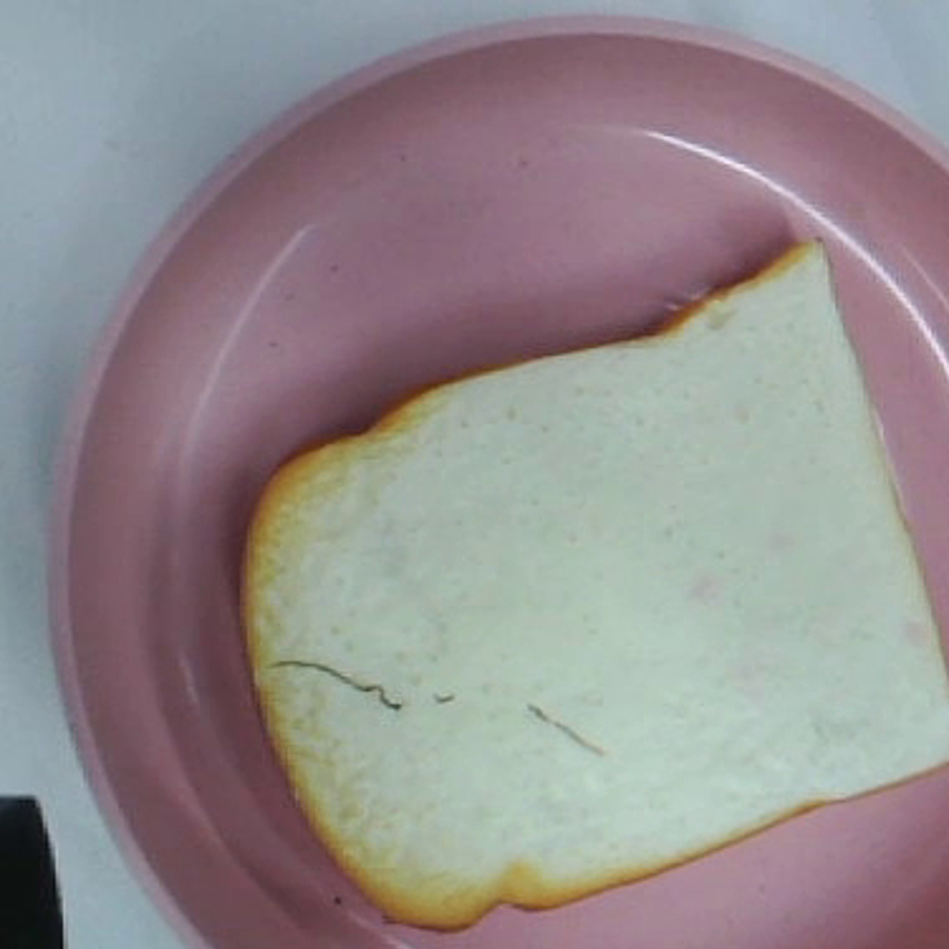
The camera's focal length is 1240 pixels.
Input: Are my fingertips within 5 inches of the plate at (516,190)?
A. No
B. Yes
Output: A
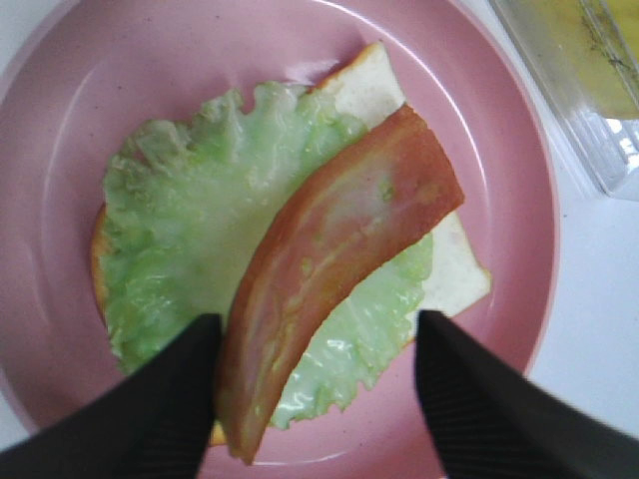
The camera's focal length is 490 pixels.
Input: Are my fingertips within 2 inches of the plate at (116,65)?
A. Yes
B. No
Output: B
